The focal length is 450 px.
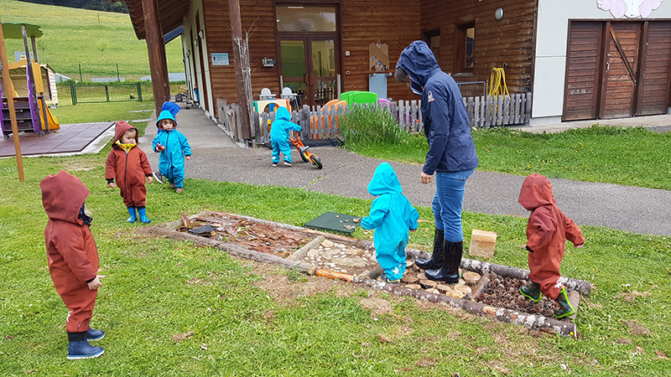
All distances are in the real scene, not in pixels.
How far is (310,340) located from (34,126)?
44.4 feet

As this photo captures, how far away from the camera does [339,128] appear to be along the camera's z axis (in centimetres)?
1115

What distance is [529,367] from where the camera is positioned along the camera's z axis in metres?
2.74

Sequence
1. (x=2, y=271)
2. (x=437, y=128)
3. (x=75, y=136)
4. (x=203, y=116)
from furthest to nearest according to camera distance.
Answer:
1. (x=203, y=116)
2. (x=75, y=136)
3. (x=2, y=271)
4. (x=437, y=128)

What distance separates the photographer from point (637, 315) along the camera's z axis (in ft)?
10.9

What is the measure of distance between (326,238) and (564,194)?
3.87 meters

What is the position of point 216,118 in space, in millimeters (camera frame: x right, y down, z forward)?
(-4276, -2523, 16109)

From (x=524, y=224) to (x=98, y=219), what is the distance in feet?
17.3

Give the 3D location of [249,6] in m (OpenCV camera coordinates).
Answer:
(-2.89, -6.13, 15.02)

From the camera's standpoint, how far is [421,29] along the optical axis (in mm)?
17359

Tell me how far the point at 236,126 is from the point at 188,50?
1756cm

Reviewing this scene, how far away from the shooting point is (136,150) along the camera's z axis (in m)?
5.42

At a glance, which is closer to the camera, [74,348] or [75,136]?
[74,348]

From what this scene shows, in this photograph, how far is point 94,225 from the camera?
536cm

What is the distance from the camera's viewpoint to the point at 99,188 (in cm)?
721

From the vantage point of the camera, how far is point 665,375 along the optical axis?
2646mm

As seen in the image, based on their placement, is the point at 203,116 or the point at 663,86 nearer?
the point at 663,86

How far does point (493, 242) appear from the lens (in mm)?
4328

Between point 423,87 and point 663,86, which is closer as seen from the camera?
point 423,87

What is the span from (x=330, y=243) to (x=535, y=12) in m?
10.7

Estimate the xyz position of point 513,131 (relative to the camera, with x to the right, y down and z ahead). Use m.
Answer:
(4.74, -1.50, 11.88)

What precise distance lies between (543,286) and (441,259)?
1025mm

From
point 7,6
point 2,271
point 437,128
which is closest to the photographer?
point 437,128
